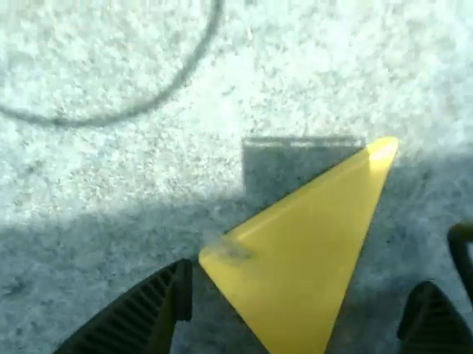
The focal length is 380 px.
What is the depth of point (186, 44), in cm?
11.3
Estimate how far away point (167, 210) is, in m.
0.128
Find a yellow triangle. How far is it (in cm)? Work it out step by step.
Location: (286, 287)
Endpoints: (237, 226), (353, 268)
Apparent span = √((353 − 237)² + (268 − 226)²) = 123 px
Actual span ≈ 3.8 cm
Distance from the camera = focal length × actual span ÷ apparent span = 380 × 3.8 ÷ 123 = 11.7 cm
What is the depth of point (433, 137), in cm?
11.6
